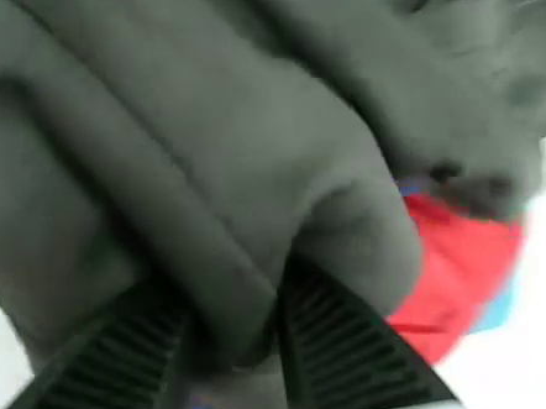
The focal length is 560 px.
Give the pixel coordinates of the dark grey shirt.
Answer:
(185, 101)

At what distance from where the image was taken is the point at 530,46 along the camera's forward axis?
19.8 cm

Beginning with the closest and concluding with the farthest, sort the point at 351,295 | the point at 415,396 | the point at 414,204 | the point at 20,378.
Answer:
the point at 415,396, the point at 351,295, the point at 414,204, the point at 20,378

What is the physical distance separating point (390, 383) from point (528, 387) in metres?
0.157

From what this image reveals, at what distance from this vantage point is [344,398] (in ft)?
0.279

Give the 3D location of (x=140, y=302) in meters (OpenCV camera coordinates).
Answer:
(-0.025, 0.019, 0.108)

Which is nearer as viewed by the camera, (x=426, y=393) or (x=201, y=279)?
(x=426, y=393)

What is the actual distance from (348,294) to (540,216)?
135 millimetres

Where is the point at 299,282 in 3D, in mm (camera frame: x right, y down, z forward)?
(6, 16, 117)

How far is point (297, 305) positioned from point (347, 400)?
0.088 ft

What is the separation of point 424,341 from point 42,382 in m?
0.132

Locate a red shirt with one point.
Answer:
(462,263)

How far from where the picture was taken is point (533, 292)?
0.708 feet

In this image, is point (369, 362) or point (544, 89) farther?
point (544, 89)

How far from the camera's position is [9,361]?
279 millimetres

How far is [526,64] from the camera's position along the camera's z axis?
0.199m

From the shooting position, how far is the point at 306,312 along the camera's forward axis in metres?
0.107

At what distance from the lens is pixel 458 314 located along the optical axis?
189 mm

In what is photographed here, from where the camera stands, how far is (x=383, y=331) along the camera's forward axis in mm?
100
